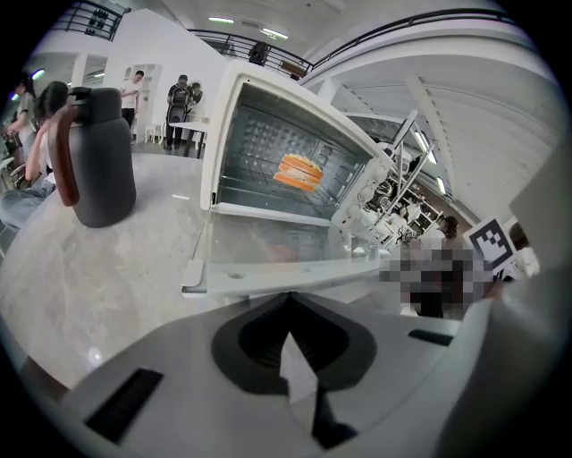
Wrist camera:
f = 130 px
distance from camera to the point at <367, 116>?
117.1 cm

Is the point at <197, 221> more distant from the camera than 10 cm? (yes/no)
Yes

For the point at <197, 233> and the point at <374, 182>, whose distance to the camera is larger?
The point at <374, 182>

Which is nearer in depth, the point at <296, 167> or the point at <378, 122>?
The point at <296, 167>

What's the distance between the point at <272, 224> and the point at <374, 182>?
30.0 cm

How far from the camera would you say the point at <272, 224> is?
31.6 cm

